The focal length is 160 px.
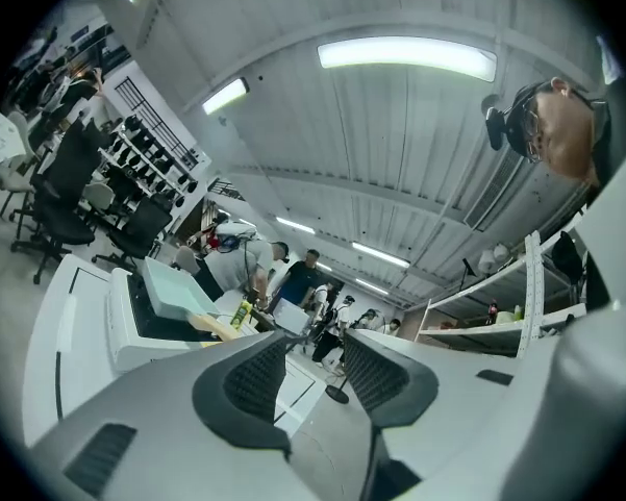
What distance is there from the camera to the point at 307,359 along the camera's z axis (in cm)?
273.8

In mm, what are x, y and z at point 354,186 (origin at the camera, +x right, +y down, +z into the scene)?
(615, -943, 2192)

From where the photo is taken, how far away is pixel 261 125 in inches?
80.86

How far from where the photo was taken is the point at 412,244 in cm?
273.9

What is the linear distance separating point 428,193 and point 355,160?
105.6 cm

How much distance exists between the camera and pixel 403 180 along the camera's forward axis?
1.78m

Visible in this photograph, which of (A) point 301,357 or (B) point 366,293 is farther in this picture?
(B) point 366,293

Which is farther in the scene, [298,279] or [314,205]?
[314,205]

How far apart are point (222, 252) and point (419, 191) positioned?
2420 millimetres

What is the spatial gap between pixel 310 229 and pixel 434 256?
2.74 metres

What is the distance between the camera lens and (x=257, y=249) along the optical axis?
1.47 meters

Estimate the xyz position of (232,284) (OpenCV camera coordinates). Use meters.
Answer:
(-0.771, 0.331, 1.401)

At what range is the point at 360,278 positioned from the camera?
15.426 feet

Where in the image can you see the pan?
(174, 290)

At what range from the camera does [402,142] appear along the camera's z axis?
1.36 metres

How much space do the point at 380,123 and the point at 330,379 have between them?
3734 millimetres

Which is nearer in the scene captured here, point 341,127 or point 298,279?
point 341,127

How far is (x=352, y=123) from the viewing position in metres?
1.47
